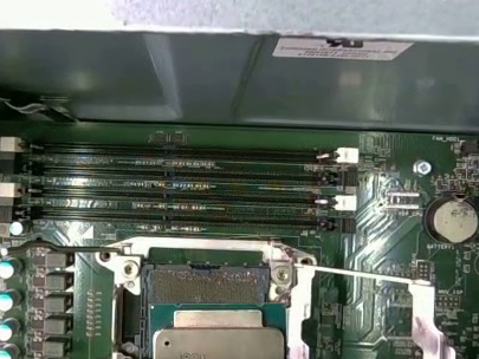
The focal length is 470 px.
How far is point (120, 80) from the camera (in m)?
0.15
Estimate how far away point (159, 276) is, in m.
0.22
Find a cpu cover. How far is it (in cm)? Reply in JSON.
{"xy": [431, 338], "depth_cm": 16.8}
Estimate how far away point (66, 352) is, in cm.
22.0
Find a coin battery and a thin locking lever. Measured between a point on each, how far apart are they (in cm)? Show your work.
Coin battery: at (454, 221), depth ≈ 21.1 cm
Thin locking lever: at (369, 276), depth ≈ 21.8 cm
Offset across the image ≈ 4.5 cm
Depth offset = 21.8 − 21.1 = 0.7 cm
Distance = √(offset across the image² + depth offset²) = √(4.5² + 0.7²) = 4.6 cm
